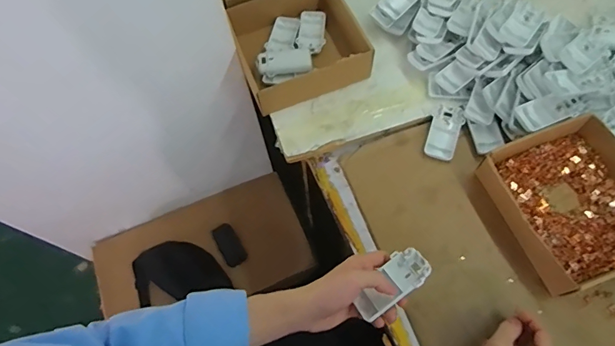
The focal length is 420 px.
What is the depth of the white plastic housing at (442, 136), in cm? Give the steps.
Opposite edges: (453, 107), (436, 159)
Actual span across the line of sight ≈ 8.9 cm
Apparent span = √((453 − 436)² + (159 − 107)²) = 55 px
Depth = focal length × actual span / apparent span = 420 × 8.9 / 55 = 68.0 cm
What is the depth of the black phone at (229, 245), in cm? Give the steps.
Opposite edges: (219, 225), (240, 264)
Actual span across the line of sight ≈ 11.3 cm
Apparent span = √((240 − 219)² + (264 − 225)²) = 44 px
Depth = focal length × actual span / apparent span = 420 × 11.3 / 44 = 107.9 cm
